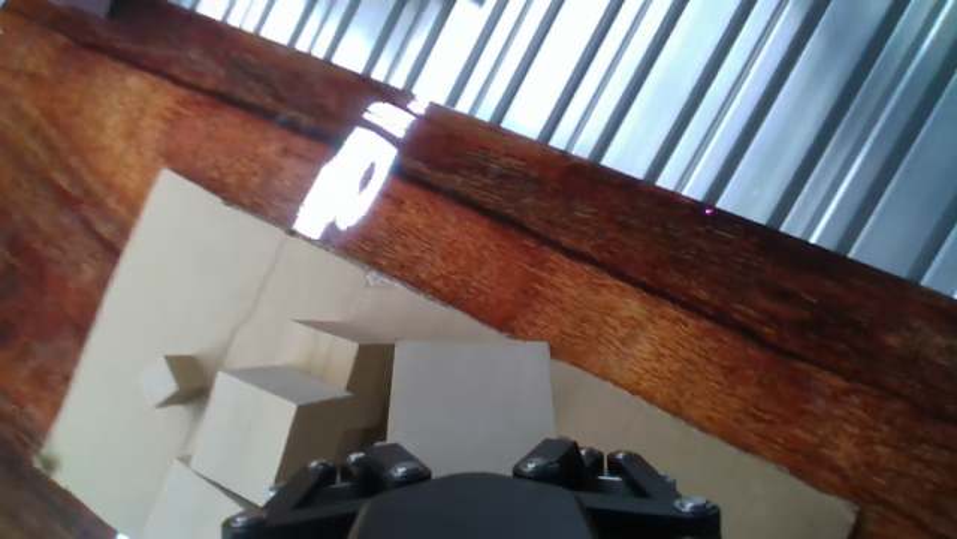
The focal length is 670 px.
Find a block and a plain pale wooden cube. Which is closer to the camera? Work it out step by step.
Block: at (277, 419), depth ≈ 37.8 cm
Plain pale wooden cube: at (174, 381), depth ≈ 51.7 cm
Depths: 37.8 < 51.7
Closer to the camera: block
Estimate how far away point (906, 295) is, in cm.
38.5
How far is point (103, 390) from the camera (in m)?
0.58
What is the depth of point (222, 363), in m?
0.54
